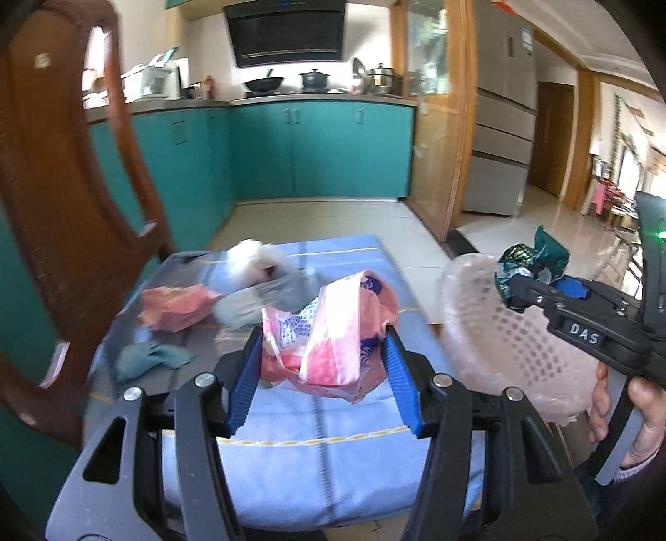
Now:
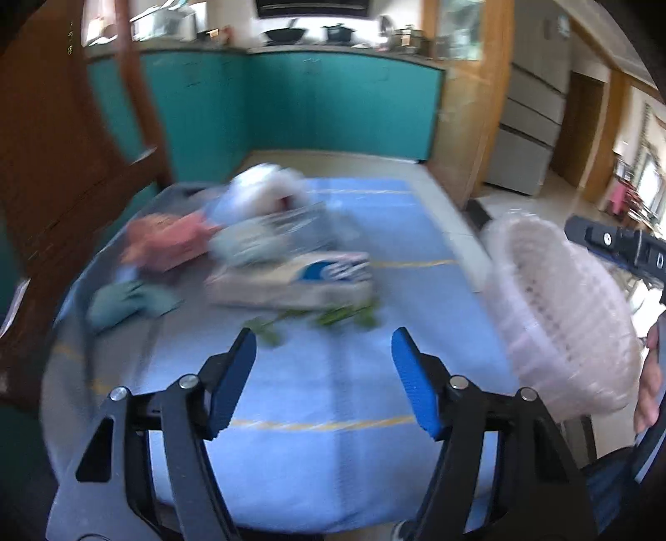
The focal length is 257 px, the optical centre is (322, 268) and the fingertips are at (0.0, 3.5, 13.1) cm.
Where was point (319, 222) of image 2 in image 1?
[301, 287]
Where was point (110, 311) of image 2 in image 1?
[135, 365]
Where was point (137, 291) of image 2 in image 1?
[156, 349]
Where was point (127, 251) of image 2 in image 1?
[142, 315]
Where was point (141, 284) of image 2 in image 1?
[158, 344]
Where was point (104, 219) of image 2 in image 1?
[121, 289]
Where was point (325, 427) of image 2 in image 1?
[310, 442]
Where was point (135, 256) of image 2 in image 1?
[152, 320]
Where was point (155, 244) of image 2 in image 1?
[167, 310]
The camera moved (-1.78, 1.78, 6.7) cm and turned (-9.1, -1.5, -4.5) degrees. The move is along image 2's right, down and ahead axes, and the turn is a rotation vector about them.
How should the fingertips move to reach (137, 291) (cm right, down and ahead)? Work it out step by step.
Match in image 1: (156, 349)
Lens distortion: significant, but it mostly cancels in the depth
Without the rotation = (156, 349) rotated by (9.1, 1.5, 4.5) degrees = (166, 293)
Shift in x = 166 − 137 = 29 px
Pixels from centre = 166 − 322 = -156 px
Depth = (focal length × move right − pixels from centre × move ahead) / shift = (257 × (-1.78) − (-156) × 6.7) / 29 = (-457.46 − (-1045.2)) / 29 = 587.74 / 29 = 20.3 cm
Right of the camera ≈ -18.1 cm
Down from the camera ≈ 2.3 cm
Offset = (right, down, depth) − fingertips = (-18.1, 2.3, 20.3) − (0.0, 3.5, 13.1) = (-18.1, -1.2, 7.2) cm
Between the fingers? no
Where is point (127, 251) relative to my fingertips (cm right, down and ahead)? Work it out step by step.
Match in image 1: (142, 315)
Lens distortion: too large to triangulate
Estimated depth ≈ 22.8 cm
Right of the camera ≈ -22.0 cm
Down from the camera ≈ -1.9 cm
Offset = (right, down, depth) − fingertips = (-22.0, -1.9, 22.8) − (0.0, 3.5, 13.1) = (-22.0, -5.4, 9.7) cm
Between the fingers? no
